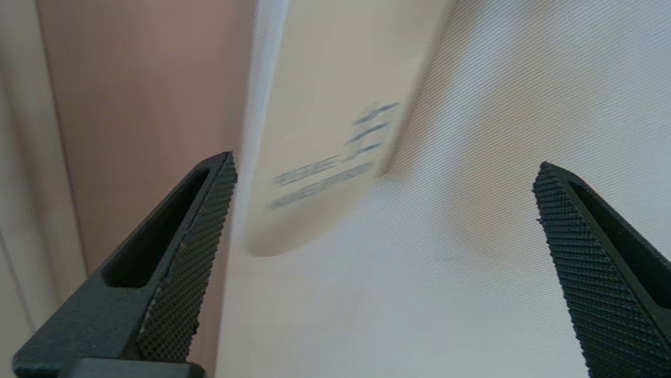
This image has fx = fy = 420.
Give me the depth of the surface at (143, 22). A rough figure will do.
32 cm
Please tell me the depth of the surface at (447, 123) as seen from the camera. A rough figure will do.
19 cm
How far does the camera sit from the surface at (162, 136)? A rough figure will do.
37 cm
Please verify whether the lens is less than 50 cm from the surface at (195, 106).
yes
